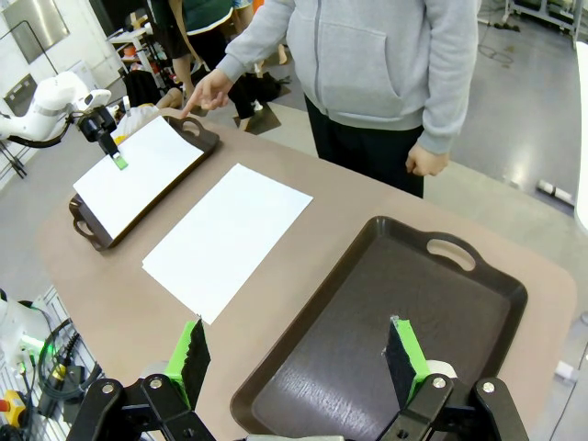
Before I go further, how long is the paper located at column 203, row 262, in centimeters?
Best guess, 29.4 centimeters.
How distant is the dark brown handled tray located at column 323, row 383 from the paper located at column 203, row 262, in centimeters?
It comes to 30.6 centimeters.
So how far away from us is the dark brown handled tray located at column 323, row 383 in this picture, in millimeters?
It's about 422 millimeters away.
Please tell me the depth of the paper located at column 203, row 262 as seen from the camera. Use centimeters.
Roughly 58.7 centimeters from the viewpoint.
